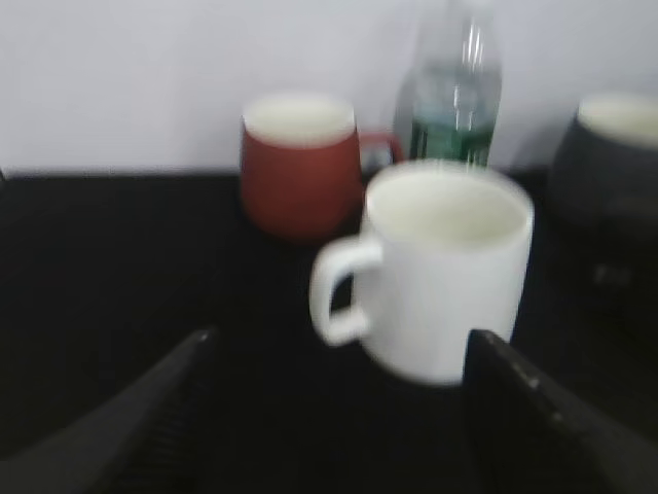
> Who is nearer to the camera, point (415, 363) or point (543, 288)?
Point (415, 363)
> Please report how much more distance separates the camera from point (239, 214) than from point (397, 368). Roughly is fine.
105 millimetres
> How far from the camera would you say point (154, 273) is? Roughly is fine.
308 millimetres
> Estimate the real-world distance between point (239, 214) and point (415, 363). Roughly is fine.
174 millimetres
> Tell me the distance between point (543, 288) and point (154, 273). Roughly is fine.
236 millimetres
